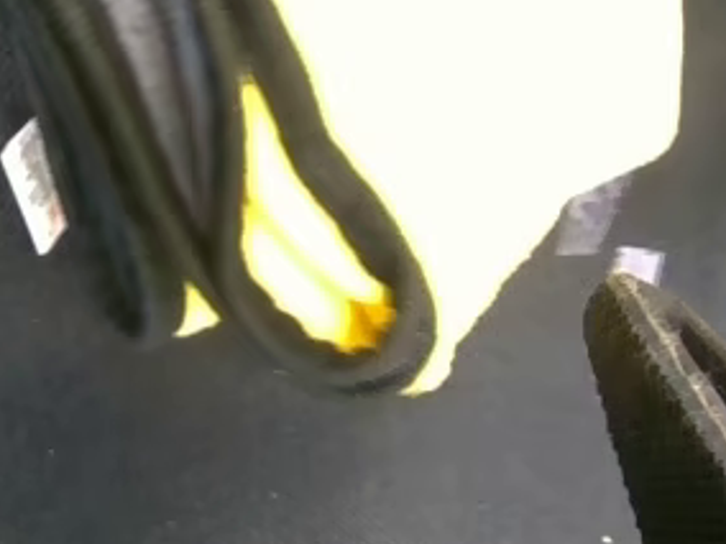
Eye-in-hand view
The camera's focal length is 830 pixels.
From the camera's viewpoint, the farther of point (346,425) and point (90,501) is point (346,425).
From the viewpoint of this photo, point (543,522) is 29.3 centimetres away.
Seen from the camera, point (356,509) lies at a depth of 23.9 centimetres.
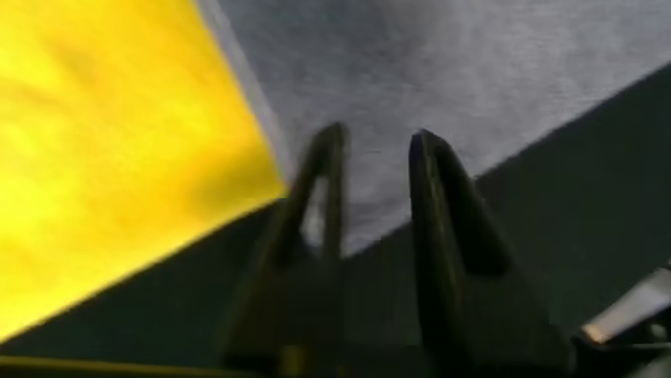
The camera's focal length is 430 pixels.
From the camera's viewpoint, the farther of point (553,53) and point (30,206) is point (553,53).
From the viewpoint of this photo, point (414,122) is 16.8 centimetres away.
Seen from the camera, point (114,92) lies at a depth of 12.0 centimetres.
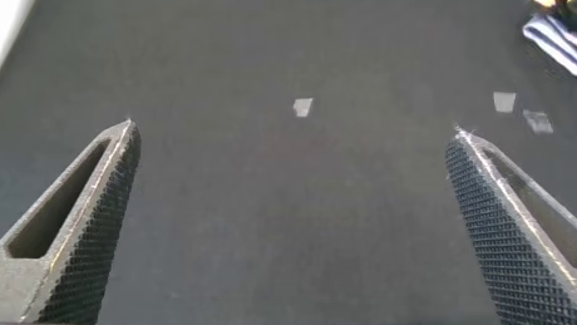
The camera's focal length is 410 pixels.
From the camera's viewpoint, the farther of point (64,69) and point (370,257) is point (64,69).
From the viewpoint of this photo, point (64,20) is 53.6 centimetres away.
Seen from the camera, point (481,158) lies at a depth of 11.2 centimetres.
